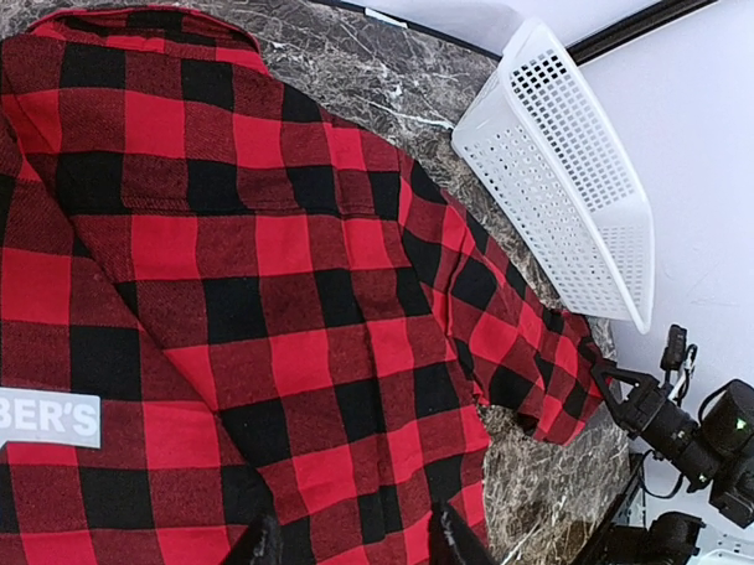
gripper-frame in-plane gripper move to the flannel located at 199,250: left by 9 cm, then up by 2 cm
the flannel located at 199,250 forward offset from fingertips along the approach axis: 17 cm
